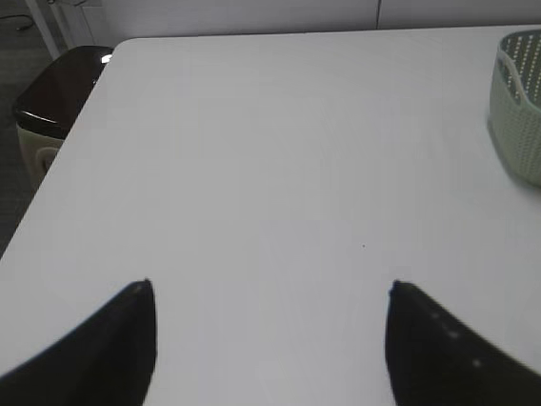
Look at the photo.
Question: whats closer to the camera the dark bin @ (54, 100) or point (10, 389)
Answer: point (10, 389)

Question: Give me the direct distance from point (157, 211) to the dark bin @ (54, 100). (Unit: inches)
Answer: 15.3

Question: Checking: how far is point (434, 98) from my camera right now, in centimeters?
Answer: 56.5

